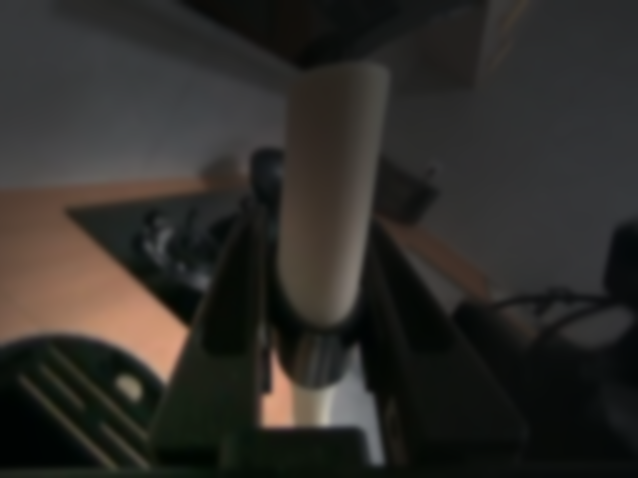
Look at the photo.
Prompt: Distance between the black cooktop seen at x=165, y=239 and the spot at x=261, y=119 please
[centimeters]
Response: 54 cm

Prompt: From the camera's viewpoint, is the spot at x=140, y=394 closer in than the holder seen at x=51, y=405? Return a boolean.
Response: false

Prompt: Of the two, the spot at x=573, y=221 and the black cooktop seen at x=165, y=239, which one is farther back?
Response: the spot at x=573, y=221

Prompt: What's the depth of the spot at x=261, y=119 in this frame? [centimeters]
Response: 113 cm

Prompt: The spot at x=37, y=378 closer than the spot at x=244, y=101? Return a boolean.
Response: true

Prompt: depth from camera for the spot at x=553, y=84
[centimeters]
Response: 178 cm

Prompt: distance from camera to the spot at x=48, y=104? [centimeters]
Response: 60 cm

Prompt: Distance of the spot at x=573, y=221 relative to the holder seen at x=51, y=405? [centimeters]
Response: 194 cm

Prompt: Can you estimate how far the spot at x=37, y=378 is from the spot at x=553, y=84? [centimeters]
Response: 199 cm

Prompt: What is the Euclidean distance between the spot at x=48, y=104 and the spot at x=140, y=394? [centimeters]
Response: 53 cm

